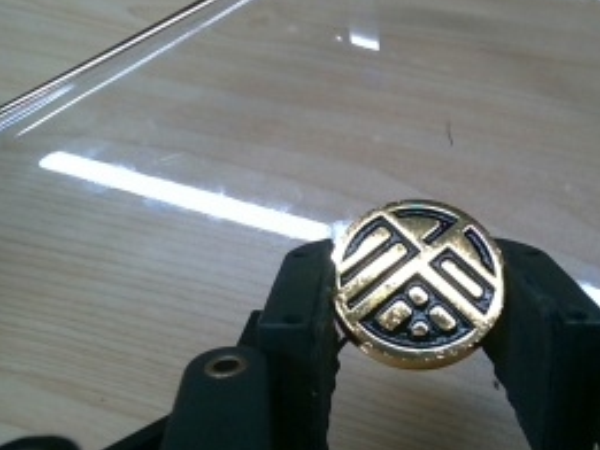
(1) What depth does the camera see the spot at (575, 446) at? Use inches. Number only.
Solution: 2.7
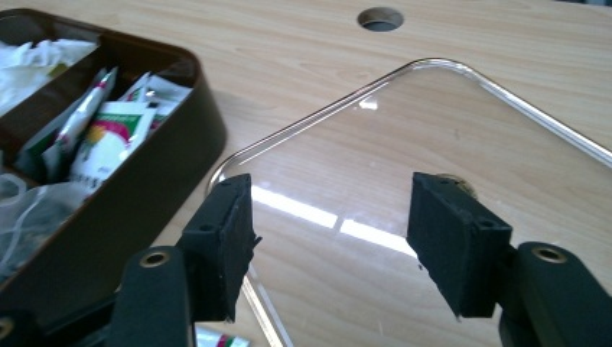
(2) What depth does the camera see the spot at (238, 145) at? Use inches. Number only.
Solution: 10.0
